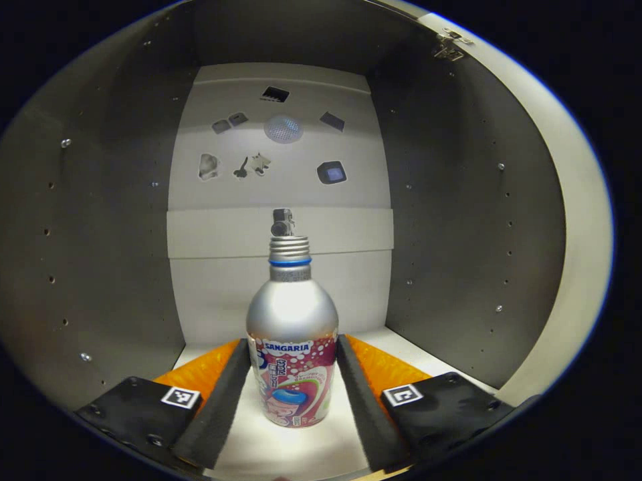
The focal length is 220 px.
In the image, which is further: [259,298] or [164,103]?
[164,103]

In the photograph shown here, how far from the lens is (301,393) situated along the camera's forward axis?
106 mm

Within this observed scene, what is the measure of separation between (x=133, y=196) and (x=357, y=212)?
31.2cm

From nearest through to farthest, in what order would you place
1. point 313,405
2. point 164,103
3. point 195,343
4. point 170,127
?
1. point 313,405
2. point 164,103
3. point 170,127
4. point 195,343

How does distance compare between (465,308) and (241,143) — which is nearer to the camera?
(465,308)

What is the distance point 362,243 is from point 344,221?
0.05 meters

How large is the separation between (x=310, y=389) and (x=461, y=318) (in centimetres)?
20.8

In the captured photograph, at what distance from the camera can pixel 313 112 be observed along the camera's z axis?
1.054 ft

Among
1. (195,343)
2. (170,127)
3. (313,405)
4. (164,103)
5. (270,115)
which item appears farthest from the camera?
(270,115)

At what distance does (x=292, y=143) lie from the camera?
310mm

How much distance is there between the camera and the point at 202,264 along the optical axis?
0.876ft

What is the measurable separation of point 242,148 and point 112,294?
0.937 ft

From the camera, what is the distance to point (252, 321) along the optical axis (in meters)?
0.11

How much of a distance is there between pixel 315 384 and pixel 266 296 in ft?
0.25

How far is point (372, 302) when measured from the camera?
1.155ft

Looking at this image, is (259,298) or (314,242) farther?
(314,242)

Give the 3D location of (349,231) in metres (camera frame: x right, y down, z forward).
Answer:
(0.045, -0.016, 0.333)

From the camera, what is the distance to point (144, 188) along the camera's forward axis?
0.18 meters

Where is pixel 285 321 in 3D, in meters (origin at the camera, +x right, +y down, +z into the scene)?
(-0.018, 0.050, 0.107)

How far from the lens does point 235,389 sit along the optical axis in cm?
8.2

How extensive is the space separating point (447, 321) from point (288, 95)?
0.48 meters

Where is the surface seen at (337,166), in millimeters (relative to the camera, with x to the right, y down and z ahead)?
(30, -138, 332)

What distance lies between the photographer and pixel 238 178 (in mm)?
286
